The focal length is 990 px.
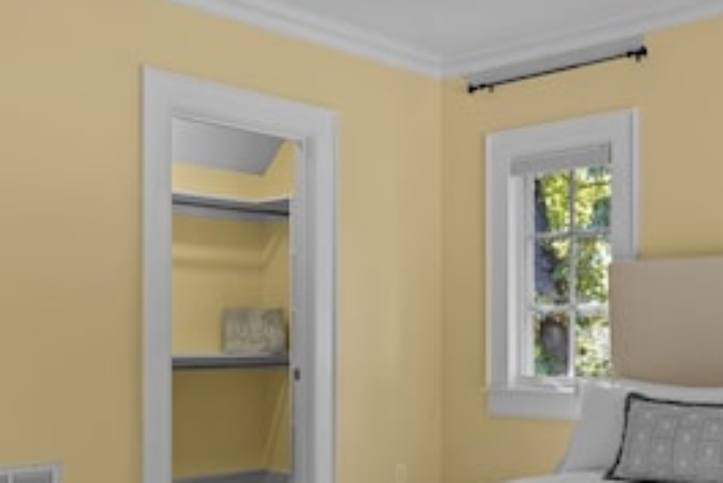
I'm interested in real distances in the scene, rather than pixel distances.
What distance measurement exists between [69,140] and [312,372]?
158 centimetres

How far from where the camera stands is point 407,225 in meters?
5.35

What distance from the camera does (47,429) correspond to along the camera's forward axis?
154 inches

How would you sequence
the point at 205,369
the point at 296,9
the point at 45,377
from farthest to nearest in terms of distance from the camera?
the point at 205,369, the point at 296,9, the point at 45,377

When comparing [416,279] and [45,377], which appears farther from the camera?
[416,279]

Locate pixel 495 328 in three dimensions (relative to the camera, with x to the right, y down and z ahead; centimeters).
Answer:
(71, 46, 515)

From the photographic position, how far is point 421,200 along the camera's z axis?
5.43 m

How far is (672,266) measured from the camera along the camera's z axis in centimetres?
425

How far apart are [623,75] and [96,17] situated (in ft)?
7.65

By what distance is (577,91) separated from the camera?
4875 mm

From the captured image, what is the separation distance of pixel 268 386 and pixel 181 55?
106 inches

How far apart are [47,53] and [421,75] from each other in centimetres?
211

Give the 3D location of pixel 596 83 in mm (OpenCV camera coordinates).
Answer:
(1147, -764, 4797)

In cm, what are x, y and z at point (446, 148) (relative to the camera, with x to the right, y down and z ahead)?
(48, -50, 552)

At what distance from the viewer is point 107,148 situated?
4.17m

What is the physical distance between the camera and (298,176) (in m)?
4.99

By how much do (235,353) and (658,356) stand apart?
2.85 meters

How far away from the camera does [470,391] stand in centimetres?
525

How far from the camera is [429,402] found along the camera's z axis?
5363 mm

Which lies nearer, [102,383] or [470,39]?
[102,383]

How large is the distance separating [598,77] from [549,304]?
1153 millimetres

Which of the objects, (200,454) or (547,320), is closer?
(547,320)

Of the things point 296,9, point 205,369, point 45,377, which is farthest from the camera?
point 205,369
